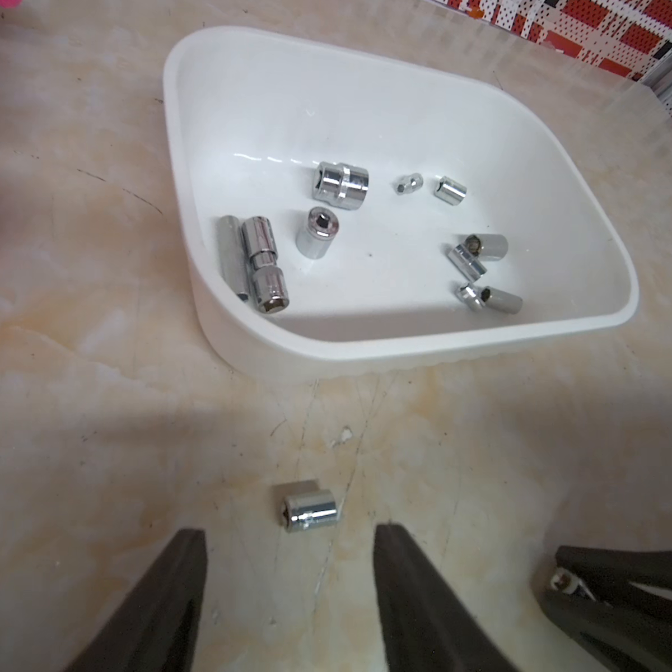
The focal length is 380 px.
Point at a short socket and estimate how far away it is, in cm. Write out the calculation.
Position in the image: (309, 511)
Edges: (281, 516), (336, 503)
Size in the image = sqrt((336 - 281)**2 + (516 - 503)**2) = 57 px
True size ~ 2.4 cm
Depth = focal length * true size / size in the image = 380 * 2.4 / 57 = 16.0 cm
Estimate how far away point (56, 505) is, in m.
0.139
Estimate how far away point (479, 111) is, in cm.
25.2
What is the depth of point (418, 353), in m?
0.140
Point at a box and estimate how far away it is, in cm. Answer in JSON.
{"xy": [357, 348], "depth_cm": 12.7}
